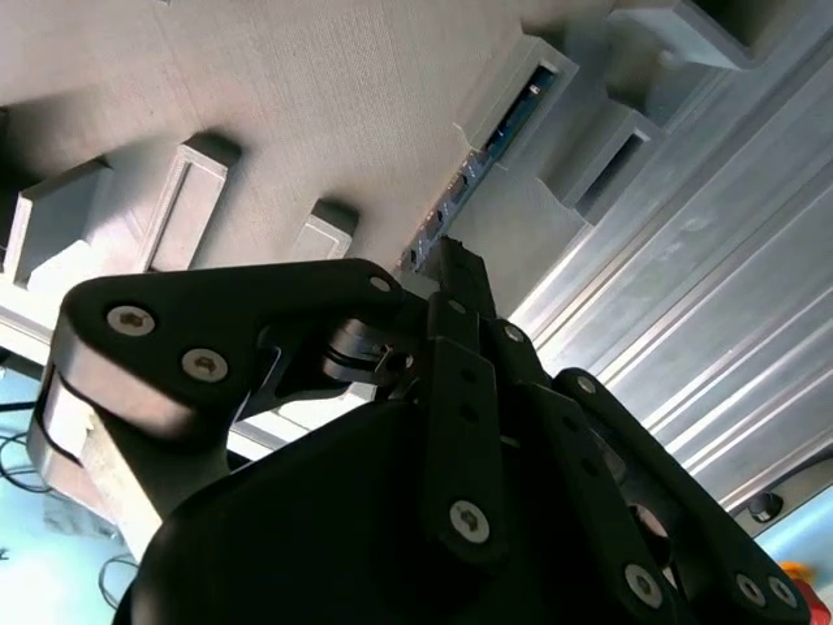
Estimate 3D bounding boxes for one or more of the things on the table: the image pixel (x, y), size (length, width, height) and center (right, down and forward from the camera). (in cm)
1. gray rectangular slotted block: [513, 65]; [3.5, 1.7, 2.7]; [2.8, -6.8, 15.9] cm
2. gray rectangular slotted block: [620, 141]; [3.4, 1.7, 2.7]; [5.9, -5.2, 17.0] cm
3. gray rectangular slotted block: [51, 215]; [3.5, 1.0, 3.7]; [-12.0, -3.1, 17.0] cm

